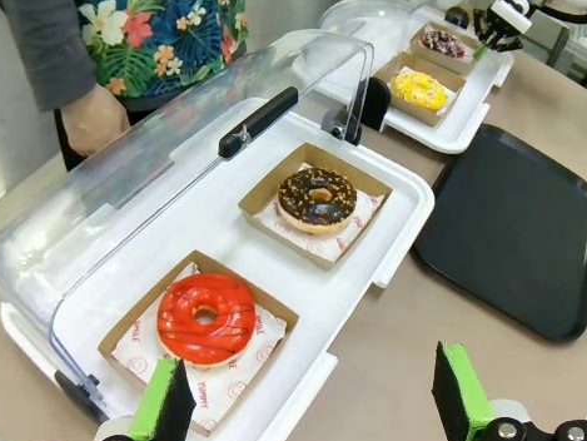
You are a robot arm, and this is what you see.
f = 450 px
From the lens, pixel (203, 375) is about 0.397 m away.
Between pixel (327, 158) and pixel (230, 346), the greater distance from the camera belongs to pixel (327, 158).
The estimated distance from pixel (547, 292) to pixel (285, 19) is 0.986 m.
